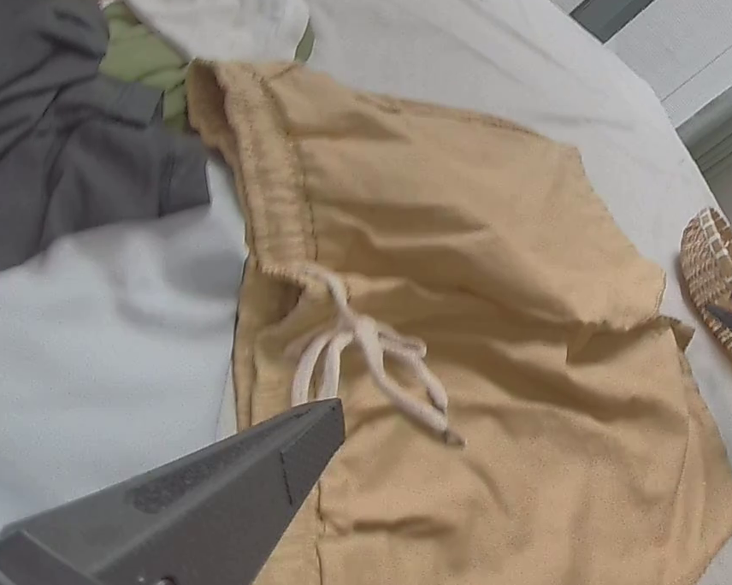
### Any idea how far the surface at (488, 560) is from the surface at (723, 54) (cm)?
around 189.4 centimetres

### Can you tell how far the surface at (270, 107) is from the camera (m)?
around 0.234 metres

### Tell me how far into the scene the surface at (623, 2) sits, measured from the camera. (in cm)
around 102.4 centimetres

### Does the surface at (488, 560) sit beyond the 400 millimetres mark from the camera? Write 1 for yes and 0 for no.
0

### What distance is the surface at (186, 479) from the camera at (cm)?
around 6.8 centimetres

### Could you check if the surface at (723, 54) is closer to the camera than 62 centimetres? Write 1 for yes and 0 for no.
0

